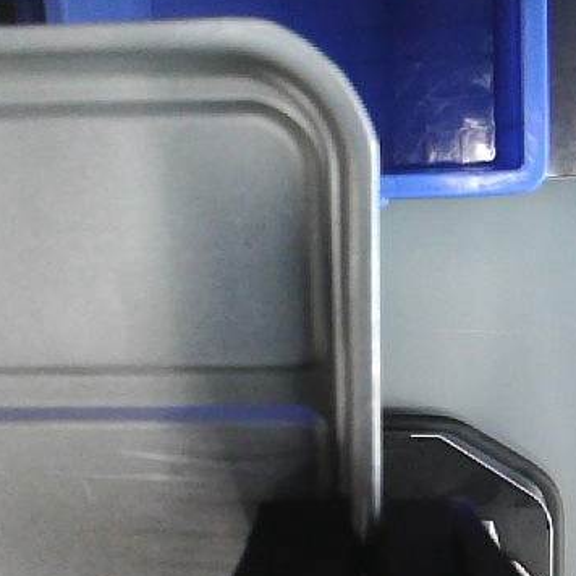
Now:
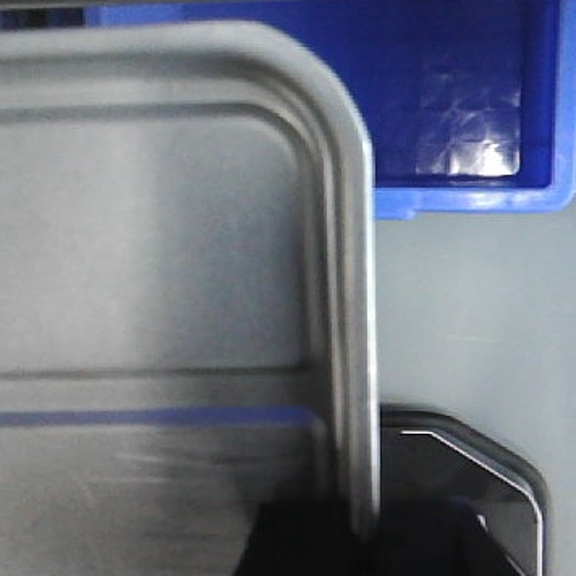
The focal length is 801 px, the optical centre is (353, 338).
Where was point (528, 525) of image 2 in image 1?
[539, 531]
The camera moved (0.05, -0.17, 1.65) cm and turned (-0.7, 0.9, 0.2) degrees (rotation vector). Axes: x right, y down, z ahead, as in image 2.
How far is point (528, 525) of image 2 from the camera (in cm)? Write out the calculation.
Match in image 1: (539, 531)
Lens distortion: small
Without the rotation = (539, 531) rotated by (0.7, -0.9, -0.2) degrees = (526, 519)
Disparity in y = 519 - 525 = -6 px, too small to triangulate
Depth ≈ 107.2 cm
